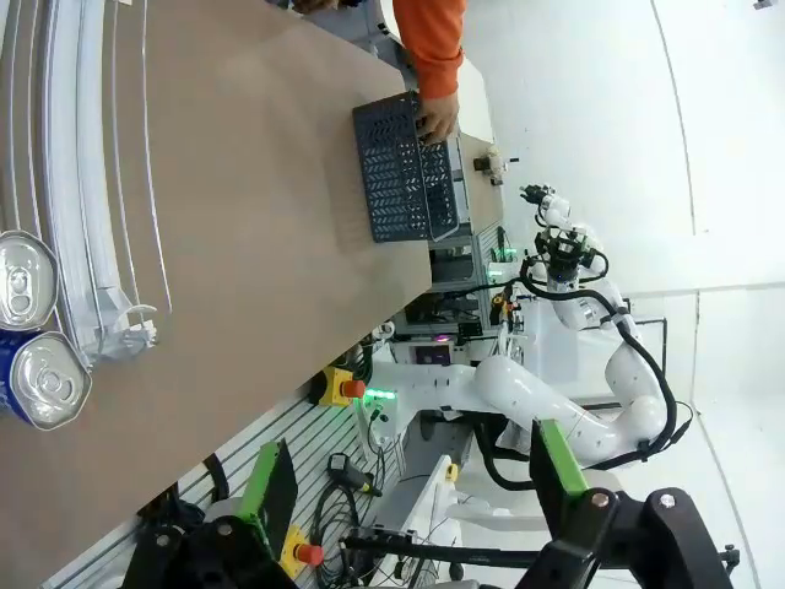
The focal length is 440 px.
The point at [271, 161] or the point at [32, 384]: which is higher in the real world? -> point at [32, 384]
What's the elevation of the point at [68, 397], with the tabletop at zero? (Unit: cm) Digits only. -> 14.0
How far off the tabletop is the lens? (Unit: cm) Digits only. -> 38.0
